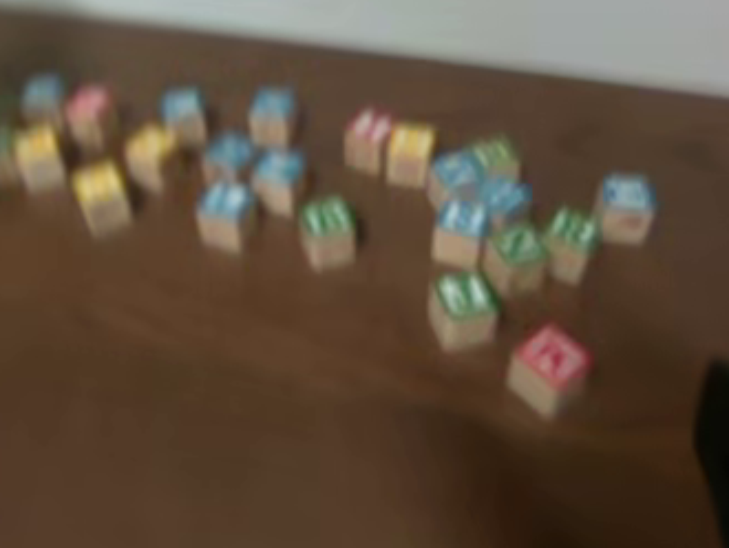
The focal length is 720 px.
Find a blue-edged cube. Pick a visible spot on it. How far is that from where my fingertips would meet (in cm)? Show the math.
Where the fingertips would meet: at (311, 434), depth ~ 9.5 cm
Blue-edged cube: at (626, 193), depth ~ 47.5 cm
Forward = object depth - fingertip depth = 47.5 - 9.5 = 38.0 cm
Right of the fingertips ~ 20.8 cm
Down from the fingertips ~ -2.0 cm
Straight-line distance = sqrt(forward**2 + right**2 + down**2) = sqrt(38.0**2 + 20.8**2 + (-2.0)**2) = 43.4 cm
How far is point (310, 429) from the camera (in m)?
0.39
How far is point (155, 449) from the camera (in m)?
0.39
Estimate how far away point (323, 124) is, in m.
0.59
